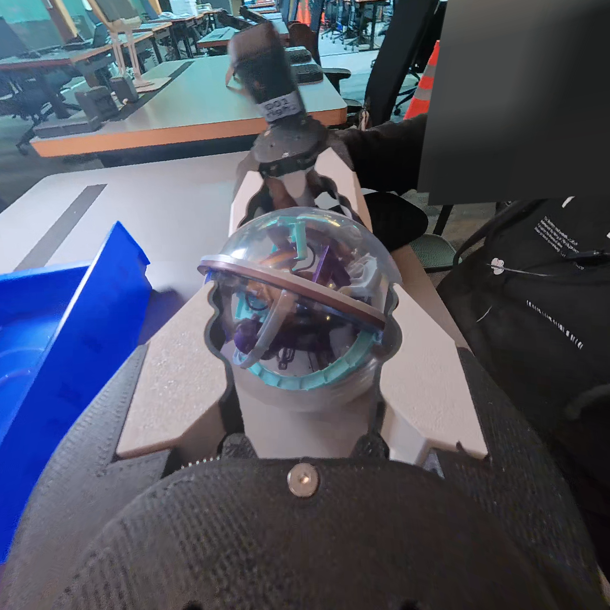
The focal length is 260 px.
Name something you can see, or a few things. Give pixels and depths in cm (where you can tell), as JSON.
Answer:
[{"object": "maze ball", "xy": [297, 313], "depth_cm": 12.7}, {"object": "blue plastic bin", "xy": [66, 330], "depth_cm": 19.2}, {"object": "white table", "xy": [148, 214], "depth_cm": 47.9}, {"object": "orange cone", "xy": [425, 89]}]

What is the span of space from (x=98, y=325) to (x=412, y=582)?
0.916 feet

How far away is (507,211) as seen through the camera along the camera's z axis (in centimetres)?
26.8

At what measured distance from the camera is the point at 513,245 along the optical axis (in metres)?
0.259

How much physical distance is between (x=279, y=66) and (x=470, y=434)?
0.919 ft

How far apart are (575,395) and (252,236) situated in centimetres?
26.1

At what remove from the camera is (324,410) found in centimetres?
23.6

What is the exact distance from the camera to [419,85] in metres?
1.789

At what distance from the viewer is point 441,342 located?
9.0 cm

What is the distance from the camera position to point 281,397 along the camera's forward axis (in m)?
0.150

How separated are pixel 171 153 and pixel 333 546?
2.768ft

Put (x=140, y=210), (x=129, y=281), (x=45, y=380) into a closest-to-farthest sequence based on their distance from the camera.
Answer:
(x=45, y=380), (x=129, y=281), (x=140, y=210)

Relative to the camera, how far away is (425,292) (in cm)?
31.6

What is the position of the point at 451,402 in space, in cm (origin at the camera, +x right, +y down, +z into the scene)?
(4.0, 2.6, 7.0)

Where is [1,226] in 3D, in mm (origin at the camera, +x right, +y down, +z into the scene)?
(-583, -151, 492)

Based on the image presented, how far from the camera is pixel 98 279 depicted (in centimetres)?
23.7

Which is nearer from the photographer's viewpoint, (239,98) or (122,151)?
(122,151)

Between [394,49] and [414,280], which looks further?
[394,49]
